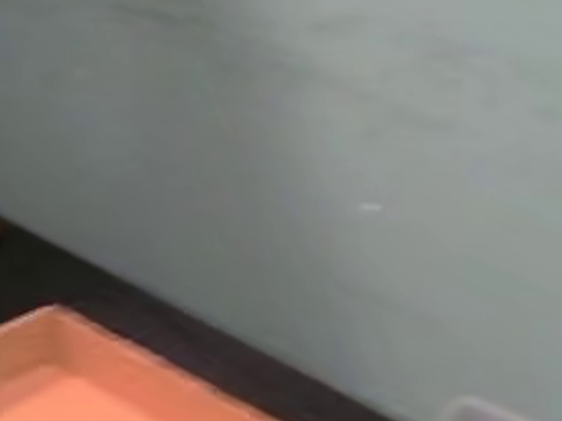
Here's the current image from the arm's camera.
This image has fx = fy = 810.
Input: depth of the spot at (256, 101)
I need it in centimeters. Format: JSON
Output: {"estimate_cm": 87.0}
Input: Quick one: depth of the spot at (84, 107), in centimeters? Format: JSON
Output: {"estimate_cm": 99.5}
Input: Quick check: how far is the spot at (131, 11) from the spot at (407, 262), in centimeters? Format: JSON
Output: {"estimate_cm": 42.2}
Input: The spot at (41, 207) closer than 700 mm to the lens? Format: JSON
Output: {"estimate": false}
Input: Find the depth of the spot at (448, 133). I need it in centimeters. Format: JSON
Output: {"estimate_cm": 77.7}
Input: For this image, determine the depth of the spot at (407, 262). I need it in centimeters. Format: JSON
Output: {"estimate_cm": 81.9}
